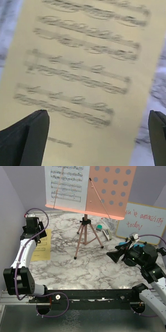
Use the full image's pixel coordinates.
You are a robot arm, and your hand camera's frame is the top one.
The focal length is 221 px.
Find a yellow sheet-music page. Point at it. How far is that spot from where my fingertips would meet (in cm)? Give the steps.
Where the fingertips would meet: at (98, 116), depth ≈ 14.9 cm
Yellow sheet-music page: at (89, 63), depth ≈ 31.3 cm
Ahead = object depth - fingertip depth = 31.3 - 14.9 = 16.4 cm
Right of the fingertips ≈ -1.9 cm
Down from the fingertips ≈ -5.4 cm
Total distance = sqrt(ahead^2 + right^2 + down^2) = sqrt(16.4^2 + (-1.9)^2 + (-5.4)^2) = 17.4 cm
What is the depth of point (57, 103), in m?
0.313
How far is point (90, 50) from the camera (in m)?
0.313
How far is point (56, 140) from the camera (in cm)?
31.3
